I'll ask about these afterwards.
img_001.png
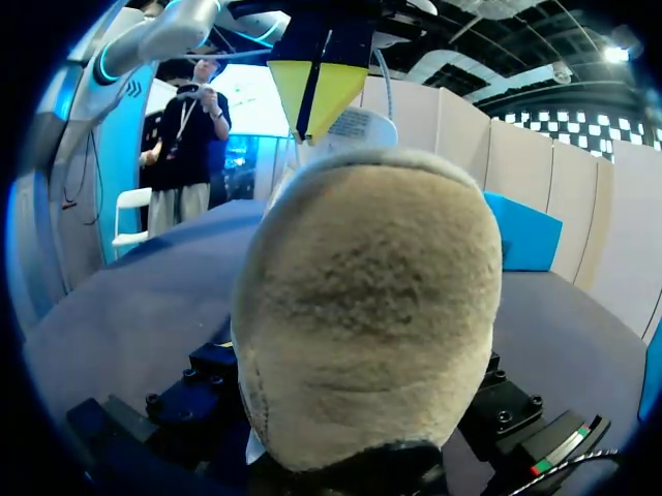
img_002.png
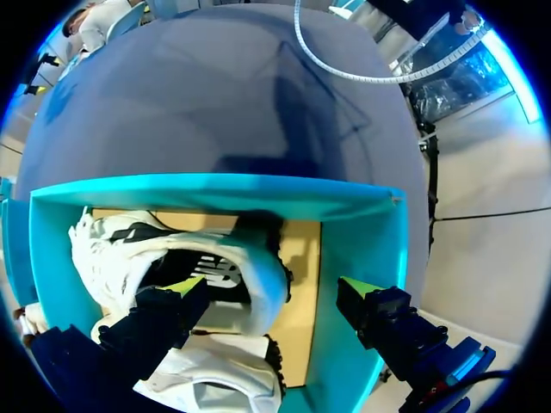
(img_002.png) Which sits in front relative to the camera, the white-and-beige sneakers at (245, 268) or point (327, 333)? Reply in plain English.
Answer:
Measured from the camera, the closer of the white-and-beige sneakers at (245, 268) and point (327, 333) is the white-and-beige sneakers at (245, 268).
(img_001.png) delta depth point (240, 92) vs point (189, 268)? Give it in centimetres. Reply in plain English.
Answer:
Point (240, 92) sits deeper in the scene than point (189, 268), by 99.7 centimetres.
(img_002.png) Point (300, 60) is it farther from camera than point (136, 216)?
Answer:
yes
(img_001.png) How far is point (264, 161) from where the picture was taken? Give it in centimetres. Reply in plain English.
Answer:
The camera sees point (264, 161) at a depth of 179.7 centimetres.
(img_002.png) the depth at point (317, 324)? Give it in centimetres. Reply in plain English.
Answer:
From the lens, point (317, 324) is about 20.1 centimetres away.
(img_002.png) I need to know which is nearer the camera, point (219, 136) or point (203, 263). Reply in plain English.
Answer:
From the camera's viewpoint, the closer of point (219, 136) and point (203, 263) is point (203, 263).
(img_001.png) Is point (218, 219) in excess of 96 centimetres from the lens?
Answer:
no
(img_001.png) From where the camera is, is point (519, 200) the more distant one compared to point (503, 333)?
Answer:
yes
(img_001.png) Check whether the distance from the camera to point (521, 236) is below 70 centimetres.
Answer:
yes
